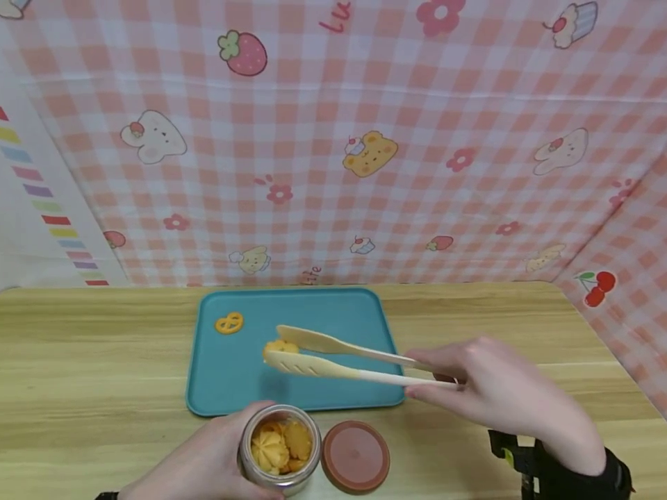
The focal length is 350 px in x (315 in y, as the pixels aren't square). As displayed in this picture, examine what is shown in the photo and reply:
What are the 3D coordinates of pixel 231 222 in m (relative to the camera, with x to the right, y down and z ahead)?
(-0.145, -0.044, 0.483)

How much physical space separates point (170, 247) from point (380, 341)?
36.4 cm

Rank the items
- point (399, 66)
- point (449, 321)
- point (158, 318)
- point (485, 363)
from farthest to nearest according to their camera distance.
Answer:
point (449, 321), point (158, 318), point (399, 66), point (485, 363)

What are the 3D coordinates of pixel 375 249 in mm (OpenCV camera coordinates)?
(68, 0, 581)

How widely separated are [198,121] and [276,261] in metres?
0.273

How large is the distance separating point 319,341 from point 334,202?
21.5 cm

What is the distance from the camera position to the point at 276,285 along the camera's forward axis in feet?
2.042

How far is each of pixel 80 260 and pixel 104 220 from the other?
0.355 ft

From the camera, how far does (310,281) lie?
628mm

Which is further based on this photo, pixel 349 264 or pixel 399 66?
pixel 349 264

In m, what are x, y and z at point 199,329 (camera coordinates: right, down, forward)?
(-0.208, 0.137, 0.520)

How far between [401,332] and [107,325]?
0.463 metres

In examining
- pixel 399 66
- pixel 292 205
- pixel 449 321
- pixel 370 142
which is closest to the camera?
pixel 399 66

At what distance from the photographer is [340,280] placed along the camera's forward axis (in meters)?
0.634

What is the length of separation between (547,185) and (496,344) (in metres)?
0.307

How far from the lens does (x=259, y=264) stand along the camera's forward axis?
566 mm

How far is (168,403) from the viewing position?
17.43 inches

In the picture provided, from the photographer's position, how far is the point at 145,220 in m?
0.472

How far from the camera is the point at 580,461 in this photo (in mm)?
291

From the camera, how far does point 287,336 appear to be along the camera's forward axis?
0.397 meters

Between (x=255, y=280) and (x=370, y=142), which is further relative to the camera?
(x=255, y=280)

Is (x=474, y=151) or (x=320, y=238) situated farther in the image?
(x=320, y=238)

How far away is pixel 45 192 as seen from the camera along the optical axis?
40.0 cm
